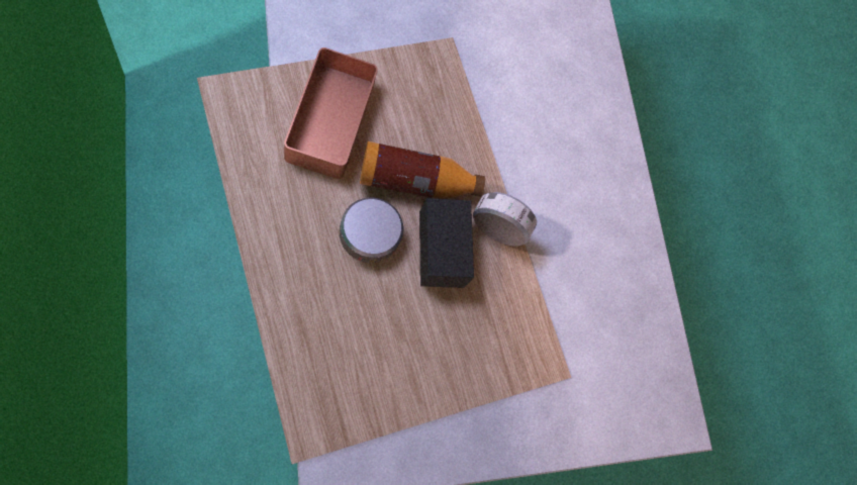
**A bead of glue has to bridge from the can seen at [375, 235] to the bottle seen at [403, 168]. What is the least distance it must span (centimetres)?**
1.8

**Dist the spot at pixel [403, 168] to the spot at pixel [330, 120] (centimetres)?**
14.4

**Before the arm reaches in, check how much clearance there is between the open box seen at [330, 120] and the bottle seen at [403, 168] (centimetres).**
1.8

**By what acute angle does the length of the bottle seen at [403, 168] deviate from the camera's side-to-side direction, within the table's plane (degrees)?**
7

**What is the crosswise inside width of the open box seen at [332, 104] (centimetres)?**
8.3

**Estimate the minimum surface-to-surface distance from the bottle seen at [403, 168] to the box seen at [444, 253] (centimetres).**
1.1

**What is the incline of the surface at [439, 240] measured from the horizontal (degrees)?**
0

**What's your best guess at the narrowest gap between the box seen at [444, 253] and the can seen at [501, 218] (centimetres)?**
0.7

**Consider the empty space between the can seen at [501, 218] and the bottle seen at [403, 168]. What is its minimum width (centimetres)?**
0.6

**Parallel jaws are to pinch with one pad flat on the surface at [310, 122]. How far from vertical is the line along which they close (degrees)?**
0

